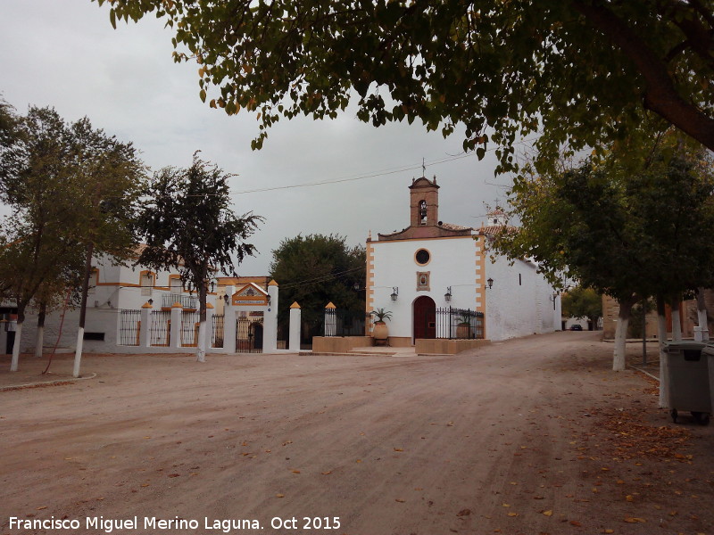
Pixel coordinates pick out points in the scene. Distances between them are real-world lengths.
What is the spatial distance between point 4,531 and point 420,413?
234 inches

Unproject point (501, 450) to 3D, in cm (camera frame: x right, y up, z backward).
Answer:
(162, -207, -630)

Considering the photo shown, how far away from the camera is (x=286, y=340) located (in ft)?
105

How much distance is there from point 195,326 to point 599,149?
22.9 metres

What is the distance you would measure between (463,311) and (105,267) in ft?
63.1

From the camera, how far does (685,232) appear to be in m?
9.63

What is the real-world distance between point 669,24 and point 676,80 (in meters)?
0.87

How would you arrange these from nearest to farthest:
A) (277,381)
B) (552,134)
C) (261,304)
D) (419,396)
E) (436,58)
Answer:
(436,58) < (552,134) < (419,396) < (277,381) < (261,304)

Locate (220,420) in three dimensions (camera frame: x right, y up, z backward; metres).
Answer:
(-2.01, -2.27, -8.28)

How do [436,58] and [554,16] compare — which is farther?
[436,58]

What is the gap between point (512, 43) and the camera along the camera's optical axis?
5.93 metres

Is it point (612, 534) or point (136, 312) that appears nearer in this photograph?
point (612, 534)

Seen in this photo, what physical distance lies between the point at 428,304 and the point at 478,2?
82.8 ft

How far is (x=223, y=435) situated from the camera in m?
7.15

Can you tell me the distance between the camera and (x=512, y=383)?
42.2 ft

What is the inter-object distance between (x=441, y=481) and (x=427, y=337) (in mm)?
25309

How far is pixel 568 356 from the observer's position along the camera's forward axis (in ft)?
67.1

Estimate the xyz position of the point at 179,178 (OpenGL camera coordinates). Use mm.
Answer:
(-7244, 3631, -22875)

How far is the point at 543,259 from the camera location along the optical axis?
59.5ft

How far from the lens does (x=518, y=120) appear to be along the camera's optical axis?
778cm

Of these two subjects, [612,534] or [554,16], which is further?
[554,16]

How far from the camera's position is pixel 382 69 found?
5.83m

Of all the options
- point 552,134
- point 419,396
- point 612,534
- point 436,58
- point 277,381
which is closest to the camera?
point 612,534
